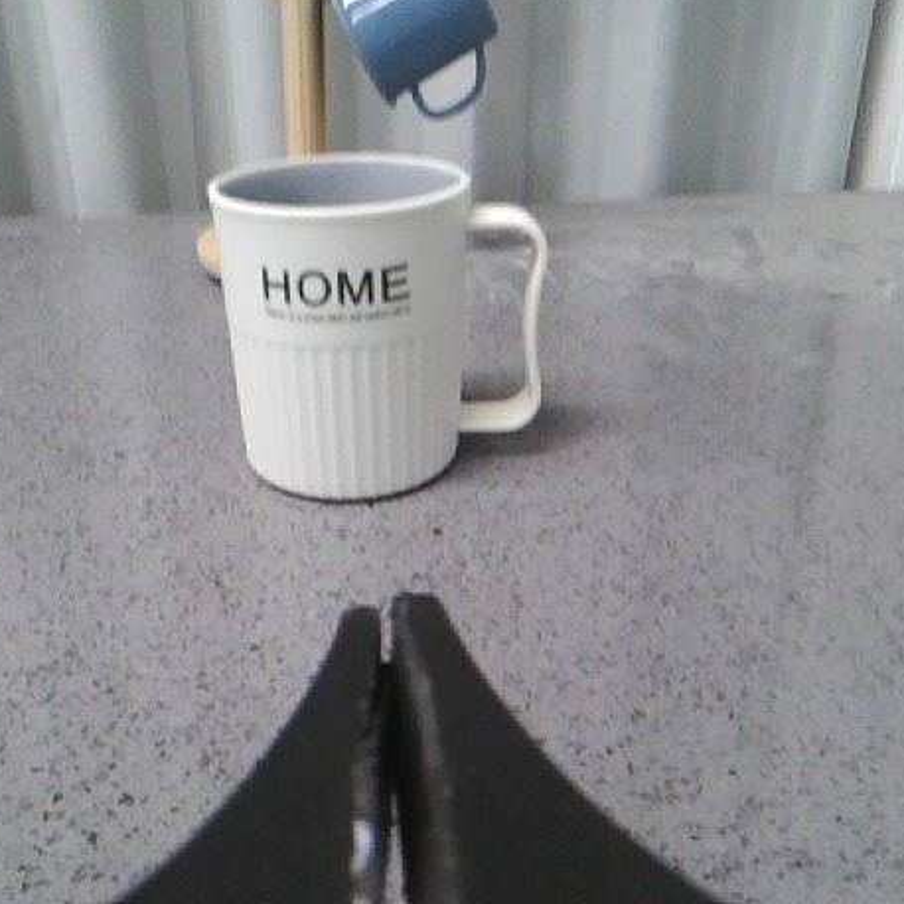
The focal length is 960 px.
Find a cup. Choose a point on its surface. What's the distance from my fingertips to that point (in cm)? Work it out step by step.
Where the fingertips would meet: at (395, 672), depth ≈ 11.7 cm
Cup: at (344, 247), depth ≈ 27.4 cm
Ahead = object depth − fingertip depth = 27.4 − 11.7 = 15.7 cm
Right of the fingertips ≈ -1.3 cm
Down from the fingertips ≈ -7.8 cm
Distance = √(ahead² + right² + down²) = √(15.7² + (-1.3)² + (-7.8)²) = 17.6 cm
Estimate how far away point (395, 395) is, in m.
0.30
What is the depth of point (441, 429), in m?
0.32
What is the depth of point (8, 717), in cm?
22.5
